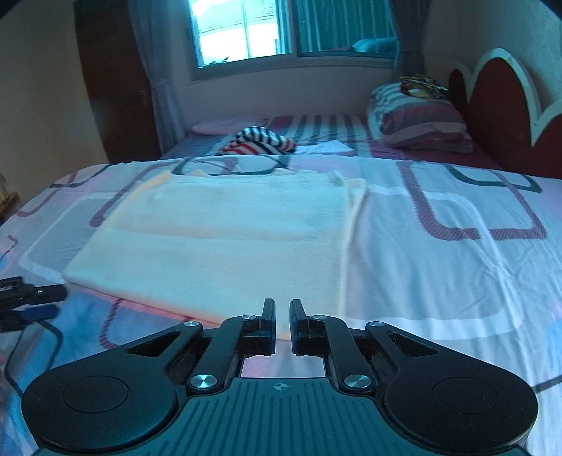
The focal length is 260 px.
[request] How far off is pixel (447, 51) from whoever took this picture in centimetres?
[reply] 118.1cm
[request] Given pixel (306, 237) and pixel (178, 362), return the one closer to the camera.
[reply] pixel (178, 362)
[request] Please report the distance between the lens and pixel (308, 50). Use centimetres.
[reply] 157.9cm
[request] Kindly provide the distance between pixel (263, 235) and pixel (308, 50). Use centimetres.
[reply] 193.0cm
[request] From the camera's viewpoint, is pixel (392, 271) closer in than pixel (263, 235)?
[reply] yes
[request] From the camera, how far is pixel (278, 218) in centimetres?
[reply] 33.9cm
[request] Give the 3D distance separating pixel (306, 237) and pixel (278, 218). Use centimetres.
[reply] 5.4cm
